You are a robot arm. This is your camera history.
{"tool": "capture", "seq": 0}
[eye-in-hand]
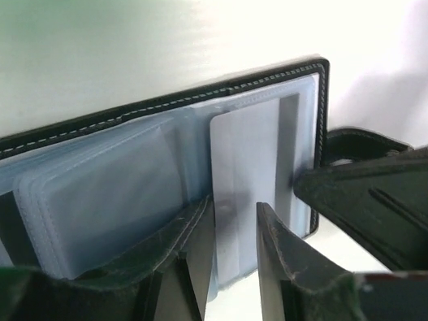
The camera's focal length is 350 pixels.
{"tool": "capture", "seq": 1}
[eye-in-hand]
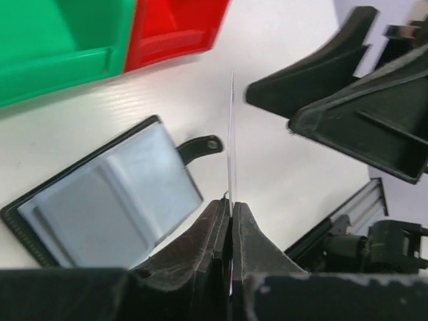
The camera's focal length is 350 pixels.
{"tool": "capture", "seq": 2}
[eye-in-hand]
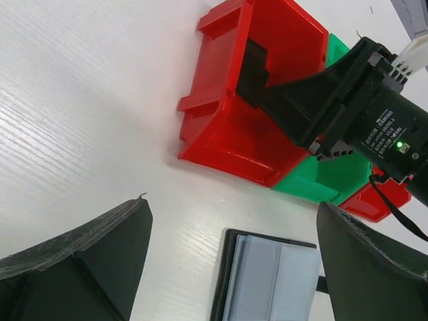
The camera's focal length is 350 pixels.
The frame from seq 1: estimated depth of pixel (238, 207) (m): 0.129
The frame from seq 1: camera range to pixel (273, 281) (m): 0.032
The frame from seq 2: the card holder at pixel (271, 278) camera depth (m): 0.405
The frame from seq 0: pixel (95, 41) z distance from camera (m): 0.109
